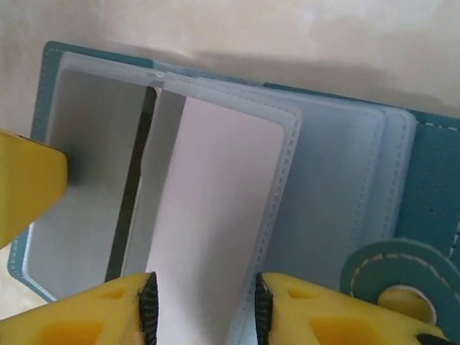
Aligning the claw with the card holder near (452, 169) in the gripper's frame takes 6 centimeters right and 3 centimeters up.
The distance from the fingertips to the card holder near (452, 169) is 6 centimeters.
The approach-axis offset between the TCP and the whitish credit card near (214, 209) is 2 centimeters.
